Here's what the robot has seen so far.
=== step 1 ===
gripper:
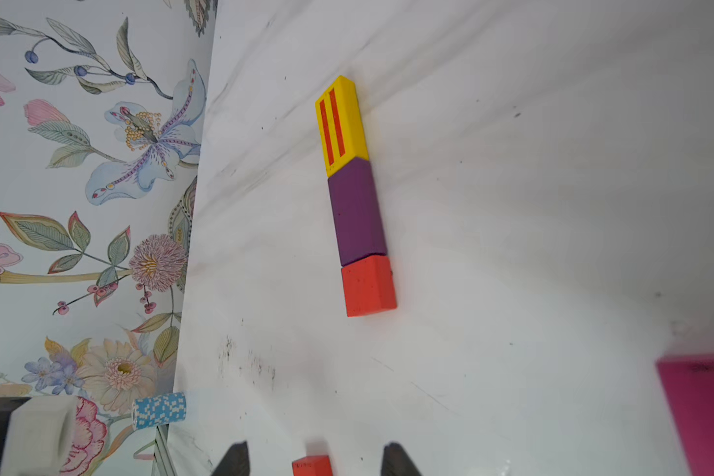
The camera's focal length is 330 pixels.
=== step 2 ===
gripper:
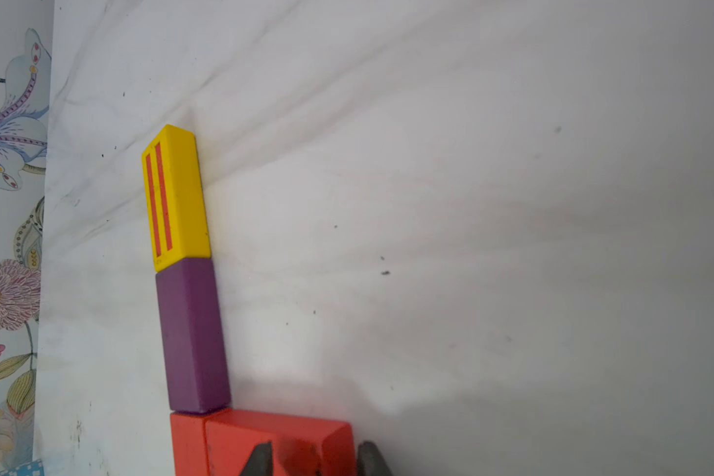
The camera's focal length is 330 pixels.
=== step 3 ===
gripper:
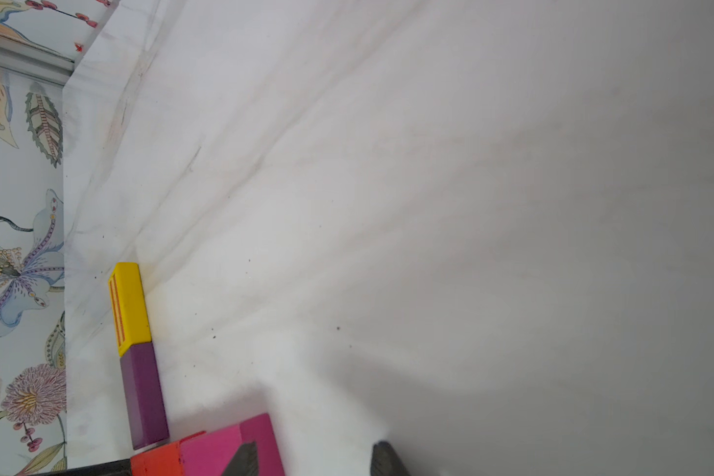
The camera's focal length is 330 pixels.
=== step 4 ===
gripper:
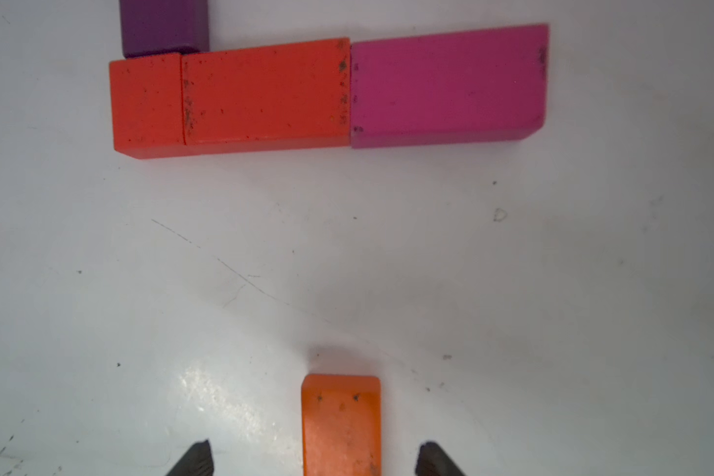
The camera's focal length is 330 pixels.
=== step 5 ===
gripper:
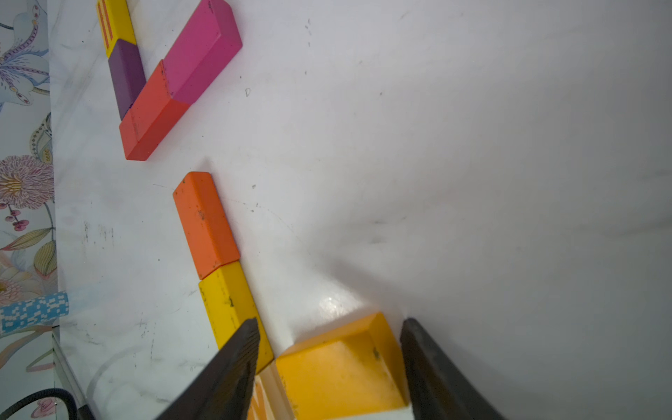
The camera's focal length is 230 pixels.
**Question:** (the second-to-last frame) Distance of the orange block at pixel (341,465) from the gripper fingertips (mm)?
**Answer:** It measures 27 mm.

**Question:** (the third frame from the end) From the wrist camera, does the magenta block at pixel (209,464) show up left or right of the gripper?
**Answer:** I'm going with left.

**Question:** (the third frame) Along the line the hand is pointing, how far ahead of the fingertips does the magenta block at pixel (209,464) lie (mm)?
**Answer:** Roughly 26 mm.

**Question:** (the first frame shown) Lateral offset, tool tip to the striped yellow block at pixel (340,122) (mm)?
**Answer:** Roughly 17 mm to the right for the striped yellow block at pixel (340,122).

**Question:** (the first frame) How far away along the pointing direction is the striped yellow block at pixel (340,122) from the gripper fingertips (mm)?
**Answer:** 172 mm from the fingertips.

